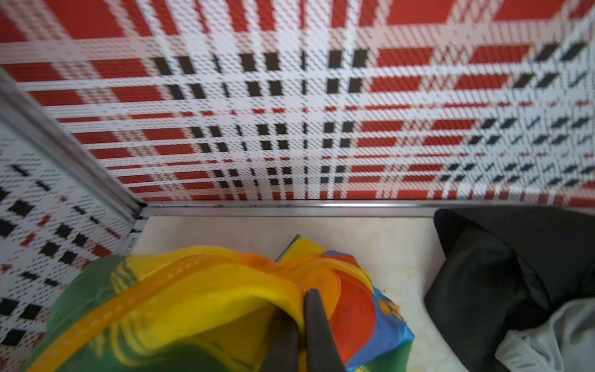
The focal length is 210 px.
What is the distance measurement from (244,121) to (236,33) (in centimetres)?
11.8

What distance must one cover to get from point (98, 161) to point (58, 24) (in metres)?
0.231

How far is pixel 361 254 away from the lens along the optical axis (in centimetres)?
38.3

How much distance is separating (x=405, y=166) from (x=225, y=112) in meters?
0.345

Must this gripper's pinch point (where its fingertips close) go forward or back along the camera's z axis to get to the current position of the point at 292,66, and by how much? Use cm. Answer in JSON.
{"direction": "forward", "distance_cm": 17.2}

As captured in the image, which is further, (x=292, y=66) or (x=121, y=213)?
(x=121, y=213)

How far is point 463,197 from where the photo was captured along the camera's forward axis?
466mm

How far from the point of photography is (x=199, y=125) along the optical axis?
0.338 m

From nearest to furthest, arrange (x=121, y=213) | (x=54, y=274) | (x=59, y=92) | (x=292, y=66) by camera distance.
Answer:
1. (x=292, y=66)
2. (x=59, y=92)
3. (x=54, y=274)
4. (x=121, y=213)

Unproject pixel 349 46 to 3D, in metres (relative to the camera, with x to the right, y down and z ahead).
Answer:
(0.056, -0.153, 0.249)

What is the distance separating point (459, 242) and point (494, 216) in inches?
2.94

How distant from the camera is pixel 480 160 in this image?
1.295 ft

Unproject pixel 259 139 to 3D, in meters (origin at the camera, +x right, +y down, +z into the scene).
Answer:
(-0.073, -0.072, 0.362)

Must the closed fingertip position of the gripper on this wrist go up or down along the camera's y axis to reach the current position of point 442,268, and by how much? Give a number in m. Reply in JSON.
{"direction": "down", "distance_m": 0.075}

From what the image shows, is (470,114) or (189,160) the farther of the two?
(189,160)

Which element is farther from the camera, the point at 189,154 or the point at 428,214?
the point at 428,214

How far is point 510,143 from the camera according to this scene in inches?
14.21

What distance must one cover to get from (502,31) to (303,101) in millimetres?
239

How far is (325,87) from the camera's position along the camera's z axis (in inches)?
11.36

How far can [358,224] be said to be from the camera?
0.419m

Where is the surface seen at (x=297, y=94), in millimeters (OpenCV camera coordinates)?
(-6, -119, 296)

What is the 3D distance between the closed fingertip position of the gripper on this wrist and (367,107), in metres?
0.287

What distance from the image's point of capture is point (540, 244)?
11.82 inches

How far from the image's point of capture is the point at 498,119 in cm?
32.5

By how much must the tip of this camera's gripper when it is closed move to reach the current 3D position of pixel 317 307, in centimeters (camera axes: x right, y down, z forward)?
(0.7, -0.6, -1.3)

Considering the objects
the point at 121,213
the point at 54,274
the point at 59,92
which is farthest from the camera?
the point at 121,213

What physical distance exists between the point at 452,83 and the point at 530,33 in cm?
7.8
